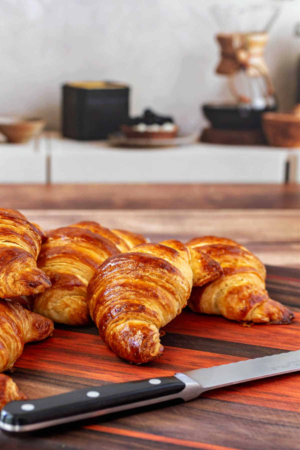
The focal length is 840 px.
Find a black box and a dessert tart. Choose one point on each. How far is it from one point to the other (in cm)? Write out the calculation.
Black box: pixel (93, 109), depth ≈ 158.5 cm
Dessert tart: pixel (150, 126), depth ≈ 152.8 cm
Offset across the image ≈ 11.5 cm
Depth offset = 158.5 - 152.8 = 5.7 cm
Straight-line distance = sqrt(offset across the image^2 + depth offset^2) = sqrt(11.5^2 + 5.7^2) = 12.8 cm
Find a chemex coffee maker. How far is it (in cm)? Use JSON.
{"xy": [241, 75], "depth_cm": 162.4}
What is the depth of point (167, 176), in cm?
152.4
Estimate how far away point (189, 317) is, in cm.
83.6
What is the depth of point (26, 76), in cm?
171.2
